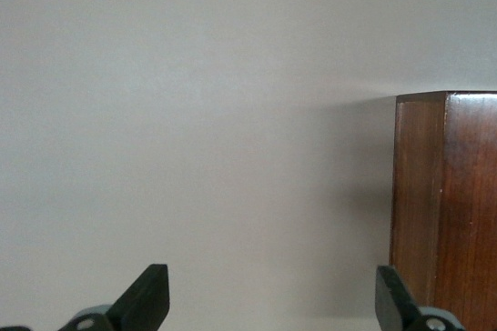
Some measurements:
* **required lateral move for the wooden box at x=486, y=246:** right
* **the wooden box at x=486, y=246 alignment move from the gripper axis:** 23.5 cm right, 7.1 cm down
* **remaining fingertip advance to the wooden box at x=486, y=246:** 24.0 cm
